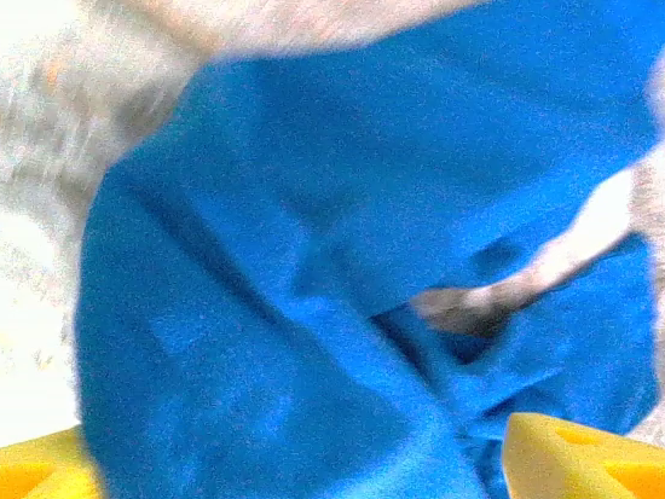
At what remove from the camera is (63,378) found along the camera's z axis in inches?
5.83

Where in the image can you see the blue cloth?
(294, 334)

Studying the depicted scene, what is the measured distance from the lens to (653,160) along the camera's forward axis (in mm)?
305

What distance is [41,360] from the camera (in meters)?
0.14

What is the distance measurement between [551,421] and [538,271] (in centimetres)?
19.9

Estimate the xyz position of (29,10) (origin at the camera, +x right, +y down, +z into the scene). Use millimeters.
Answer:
(-80, -63, 123)

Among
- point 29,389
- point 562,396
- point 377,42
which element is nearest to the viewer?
point 29,389

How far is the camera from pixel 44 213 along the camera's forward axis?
135 millimetres

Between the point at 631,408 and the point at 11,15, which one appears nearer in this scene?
the point at 11,15

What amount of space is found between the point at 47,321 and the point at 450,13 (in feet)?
0.60

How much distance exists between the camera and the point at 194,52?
14.7 centimetres

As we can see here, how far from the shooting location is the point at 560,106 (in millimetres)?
199

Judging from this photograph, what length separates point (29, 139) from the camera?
130 millimetres

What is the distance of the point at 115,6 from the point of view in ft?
0.44

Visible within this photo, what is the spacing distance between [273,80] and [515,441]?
12.6cm

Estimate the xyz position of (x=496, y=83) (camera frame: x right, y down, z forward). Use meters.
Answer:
(0.064, -0.065, 0.187)

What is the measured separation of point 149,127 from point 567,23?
0.18m

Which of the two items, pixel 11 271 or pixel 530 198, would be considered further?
pixel 530 198
